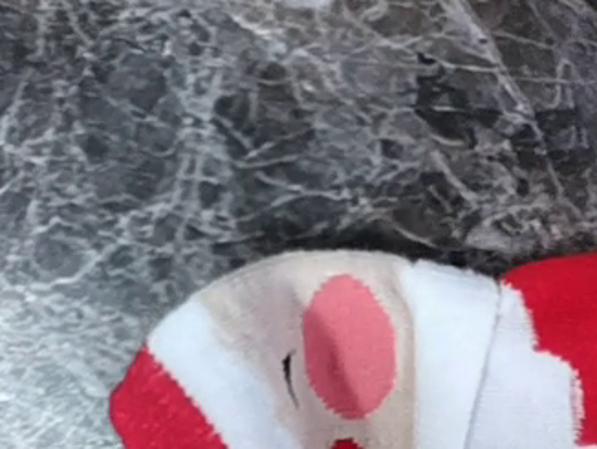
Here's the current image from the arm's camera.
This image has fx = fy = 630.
<question>From where this photo was taken, how far away is pixel <297, 35>? I need it in mm.</question>
<answer>91 millimeters</answer>
<question>Could you estimate how far pixel <466, 28> is from the camera? I need it in mm.</question>
<answer>92 millimeters</answer>
<question>distance from camera to pixel <35, 85>? I need it in mm.</question>
<answer>90 millimeters</answer>
<question>How far does pixel <262, 358> lie from the point of view of this shot? I need it in mm.</question>
<answer>76 millimeters</answer>
<question>pixel <224, 374> further than 40 millimeters from cam</question>
<answer>yes</answer>
